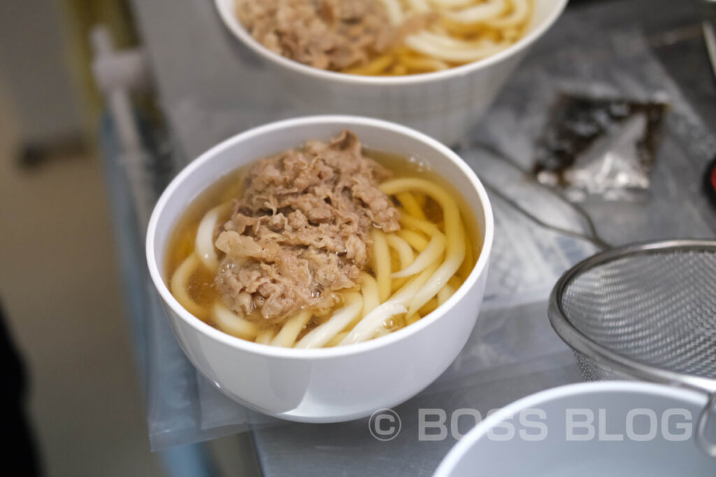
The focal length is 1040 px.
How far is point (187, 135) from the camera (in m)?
0.638
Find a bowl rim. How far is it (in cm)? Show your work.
Pixel: (334, 350)
Endpoints: (148, 258), (492, 221)
Size in pixels = √((492 - 148)² + (258 - 221)²) = 346 px
Physical size ≈ 15.2 cm
Distance = focal length · physical size / size in pixels = 1040 · 15.2 / 346 = 45.7 cm
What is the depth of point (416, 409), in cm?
49.1
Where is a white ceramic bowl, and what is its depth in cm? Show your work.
Pixel: (321, 367)
Endpoints: (218, 144), (398, 401)
Size in pixels = √((398 - 218)² + (401 - 144)²) = 314 px
Physical size ≈ 13.5 cm
Distance = focal length · physical size / size in pixels = 1040 · 13.5 / 314 = 44.7 cm
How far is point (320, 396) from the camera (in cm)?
43.7
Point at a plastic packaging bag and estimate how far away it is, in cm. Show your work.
Pixel: (600, 147)
Endpoints: (535, 165), (660, 130)
Size in pixels = √((660 - 535)² + (165 - 130)²) = 130 px
Physical size ≈ 7.5 cm
Distance = focal length · physical size / size in pixels = 1040 · 7.5 / 130 = 60.0 cm
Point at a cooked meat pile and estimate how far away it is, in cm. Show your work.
Pixel: (303, 228)
Endpoints: (234, 309), (364, 156)
Size in pixels = √((364 - 234)² + (309 - 156)²) = 201 px
Physical size ≈ 9.5 cm
Distance = focal length · physical size / size in pixels = 1040 · 9.5 / 201 = 49.2 cm
